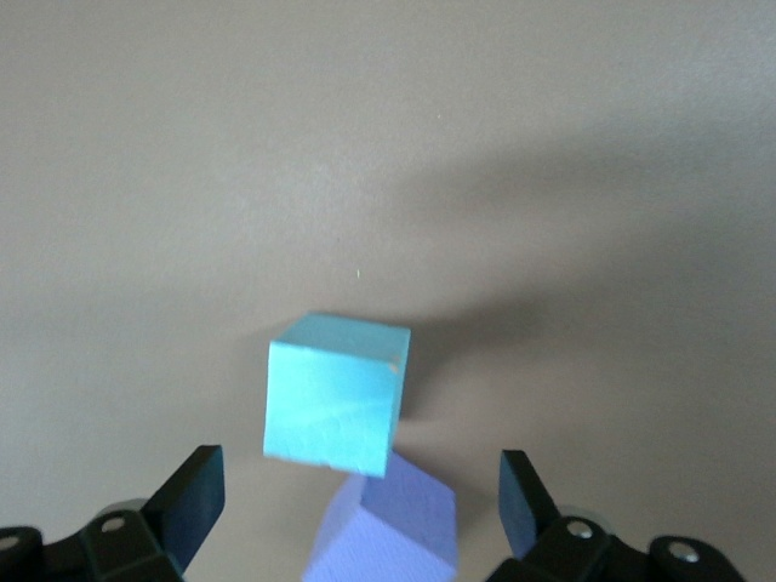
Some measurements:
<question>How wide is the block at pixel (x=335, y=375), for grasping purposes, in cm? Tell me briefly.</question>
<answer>6 cm</answer>
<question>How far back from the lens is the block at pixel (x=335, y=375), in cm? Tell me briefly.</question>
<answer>Maybe 22 cm.</answer>
